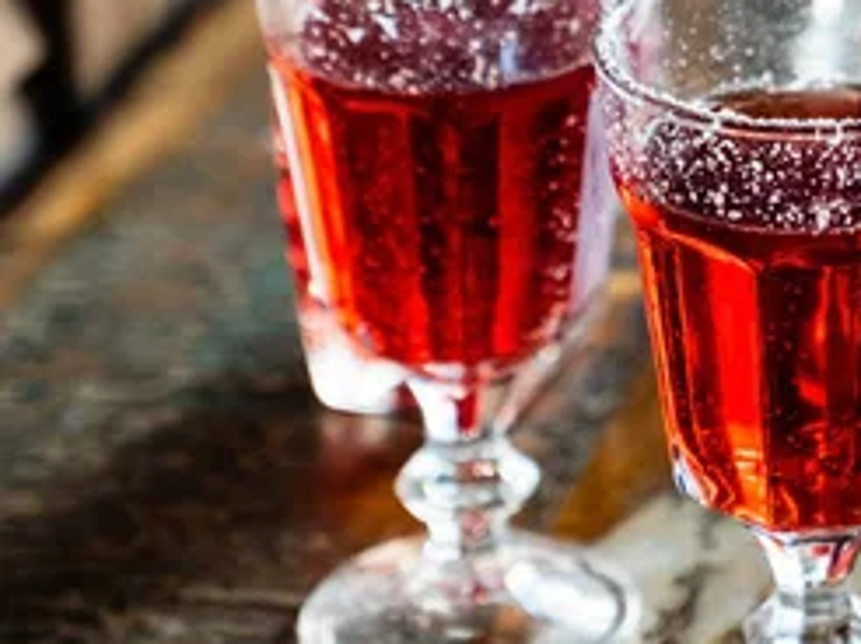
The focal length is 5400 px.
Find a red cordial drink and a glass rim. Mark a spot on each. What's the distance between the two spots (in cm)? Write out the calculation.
Red cordial drink: at (817, 330), depth ≈ 92.1 cm
Glass rim: at (817, 124), depth ≈ 90.7 cm
Gap across the image ≈ 3.5 cm
Depth gap = 92.1 - 90.7 = 1.4 cm
Total distance = √(gap across the image² + depth gap²) = √(3.5² + 1.4²) = 3.8 cm
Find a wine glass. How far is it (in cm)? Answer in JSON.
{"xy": [810, 365], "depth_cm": 92.4}
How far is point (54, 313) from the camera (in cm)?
115.4
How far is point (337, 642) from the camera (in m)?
1.02
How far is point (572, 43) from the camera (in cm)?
98.2
